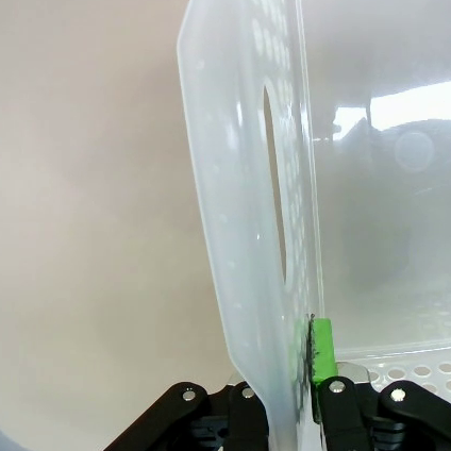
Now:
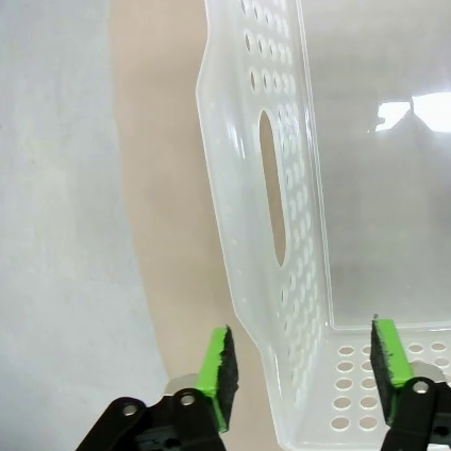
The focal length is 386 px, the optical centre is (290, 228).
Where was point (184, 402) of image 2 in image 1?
on the gripper
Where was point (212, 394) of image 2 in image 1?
on the gripper
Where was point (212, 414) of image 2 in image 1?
on the gripper
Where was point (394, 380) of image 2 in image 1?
on the gripper
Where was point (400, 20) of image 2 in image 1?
out of view
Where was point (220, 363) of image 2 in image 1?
on the gripper
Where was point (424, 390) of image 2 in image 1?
on the gripper
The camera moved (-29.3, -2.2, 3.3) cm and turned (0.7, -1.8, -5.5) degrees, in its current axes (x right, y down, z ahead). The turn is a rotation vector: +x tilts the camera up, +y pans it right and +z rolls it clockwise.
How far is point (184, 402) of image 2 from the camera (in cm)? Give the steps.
Match in image 1: it moves with the camera, so can't triangulate
Estimated depth: about 9.6 cm
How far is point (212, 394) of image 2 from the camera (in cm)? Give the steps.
Match in image 1: it moves with the camera, so can't triangulate
Estimated depth: about 10.2 cm
